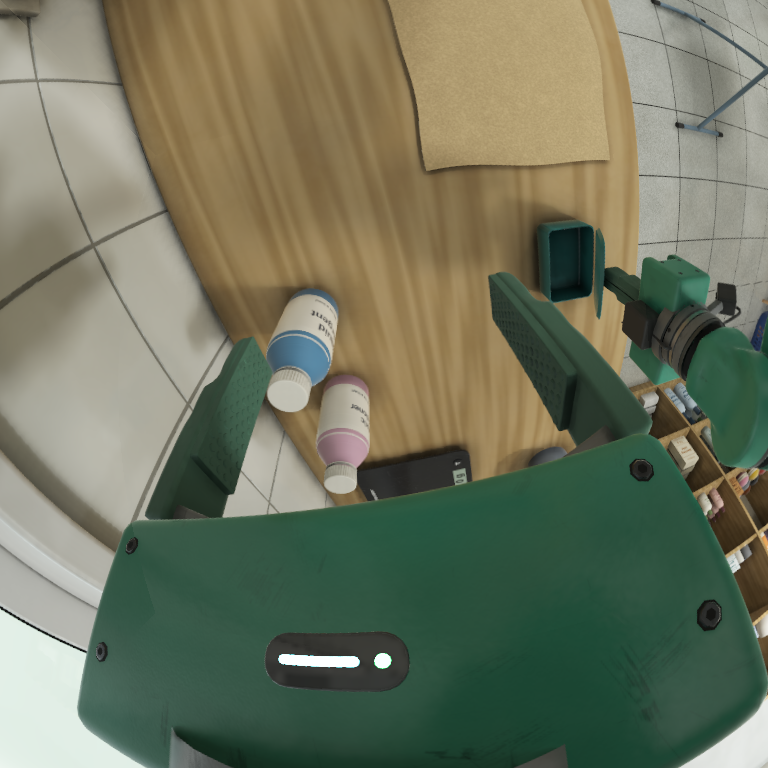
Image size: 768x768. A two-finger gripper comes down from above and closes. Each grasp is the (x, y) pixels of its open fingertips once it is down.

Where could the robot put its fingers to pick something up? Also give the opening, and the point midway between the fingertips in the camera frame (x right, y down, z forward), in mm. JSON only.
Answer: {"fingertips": [[314, 463], [367, 459]], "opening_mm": 65, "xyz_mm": [-52, 93, 397]}

